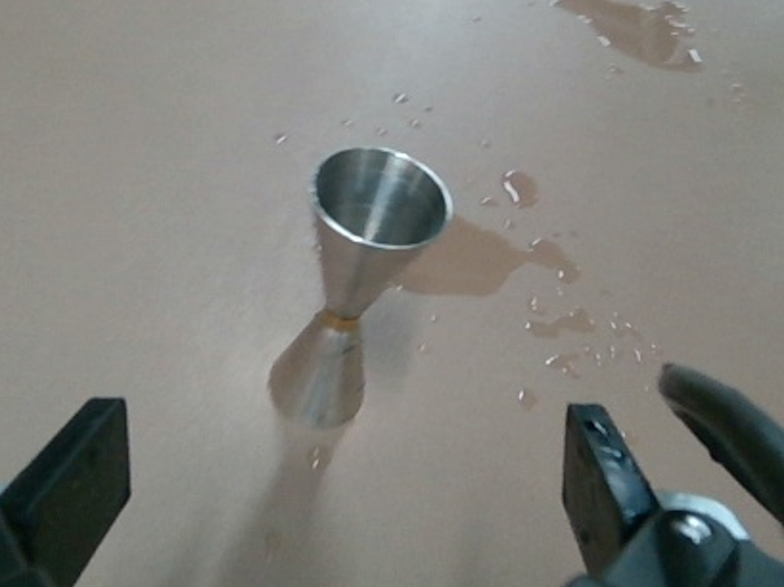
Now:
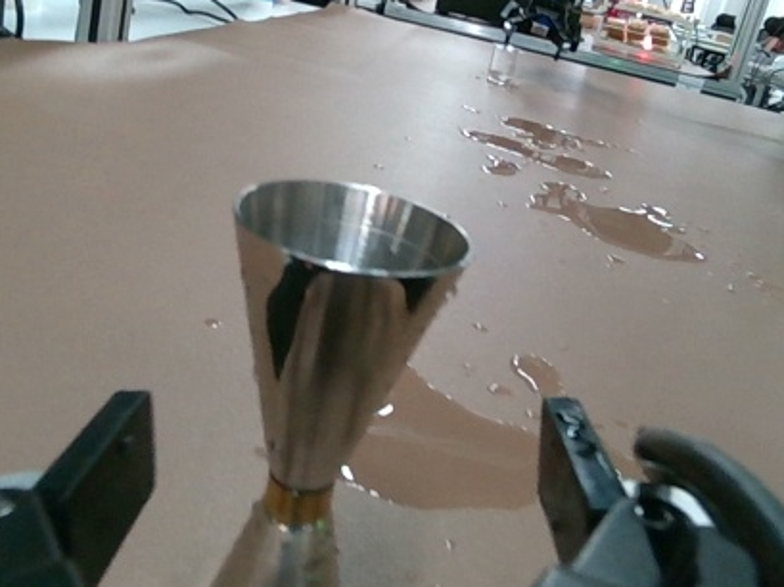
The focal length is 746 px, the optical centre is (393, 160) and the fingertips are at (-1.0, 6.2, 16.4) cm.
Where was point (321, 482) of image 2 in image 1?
[355, 314]
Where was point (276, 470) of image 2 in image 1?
[329, 306]
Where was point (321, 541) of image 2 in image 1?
[353, 338]
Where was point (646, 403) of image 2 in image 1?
[600, 218]
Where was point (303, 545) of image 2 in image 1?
[343, 339]
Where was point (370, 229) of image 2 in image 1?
[396, 174]
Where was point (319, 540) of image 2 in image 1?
[352, 337]
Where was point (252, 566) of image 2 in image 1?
[313, 350]
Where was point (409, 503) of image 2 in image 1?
[411, 290]
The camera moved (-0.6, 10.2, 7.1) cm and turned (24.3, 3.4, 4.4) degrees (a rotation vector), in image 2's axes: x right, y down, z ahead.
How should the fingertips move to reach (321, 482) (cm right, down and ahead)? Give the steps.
Same point in image 1: (355, 314)
Lens distortion: small
Corrected for the turn = (355, 314) rotated by (-24.3, -3.4, -4.4) degrees = (326, 708)
Disparity in y = 708 - 482 = 226 px
Pixels from centre = 708 - 160 = 548 px
Depth = (focal length · move down - pixels from centre · move ahead) / disparity = (746 · 10.2 - 548 · 7.1) / 226 = (7609.2 - 3890.8) / 226 = 3718.4 / 226 = 16.5 cm
Right of the camera = (x - centre x) · depth / focal length = (321 - 393) · 16.5 / 746 = -1.6 cm
Down from the camera = (y - centre y) · depth / focal length = (482 - 160) · 16.5 / 746 = 7.1 cm
Offset = (right, down, depth) - fingertips = (-1.6, 7.1, 16.5) - (-1.0, 6.2, 16.4) = (-0.6, 0.9, 0.1) cm
Between the fingers? yes
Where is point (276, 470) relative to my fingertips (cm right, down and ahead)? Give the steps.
Same point in image 1: (329, 306)
Lens distortion: small
Corrected for the turn = (329, 306) rotated by (-24.3, -3.4, -4.4) degrees = (293, 700)
Disparity in y = 700 - 470 = 230 px
Pixels from centre = 700 - 160 = 540 px
Depth = (focal length · move down - pixels from centre · move ahead) / disparity = (746 · 10.2 - 540 · 7.1) / 230 = (7609.2 - 3834) / 230 = 3775.2 / 230 = 16.4 cm
Right of the camera = (x - centre x) · depth / focal length = (276 - 393) · 16.4 / 746 = -2.6 cm
Down from the camera = (y - centre y) · depth / focal length = (470 - 160) · 16.4 / 746 = 6.8 cm
Offset = (right, down, depth) - fingertips = (-2.6, 6.8, 16.4) - (-1.0, 6.2, 16.4) = (-1.6, 0.6, 0.0) cm
Between the fingers? yes
